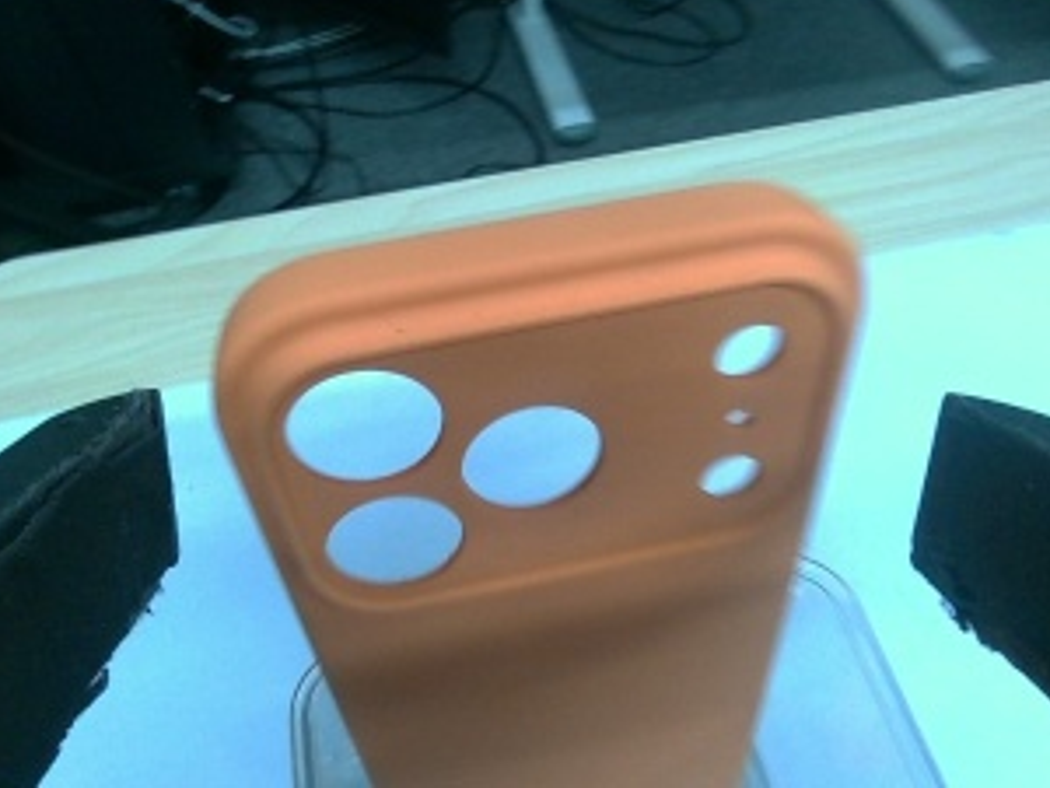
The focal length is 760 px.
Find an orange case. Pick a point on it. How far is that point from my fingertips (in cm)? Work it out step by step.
Where the fingertips would meet: at (541, 418), depth ≈ 11.4 cm
Orange case: at (551, 667), depth ≈ 11.3 cm
Ahead = object depth - fingertip depth = 11.3 - 11.4 = -0.1 cm
Right of the fingertips ≈ 0.2 cm
Down from the fingertips ≈ 3.7 cm
Straight-line distance = √(ahead² + right² + down²) = √((-0.1)² + 0.2² + 3.7²) = 3.7 cm
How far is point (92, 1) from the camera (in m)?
0.96
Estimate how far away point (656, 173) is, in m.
0.33
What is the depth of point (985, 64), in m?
1.39
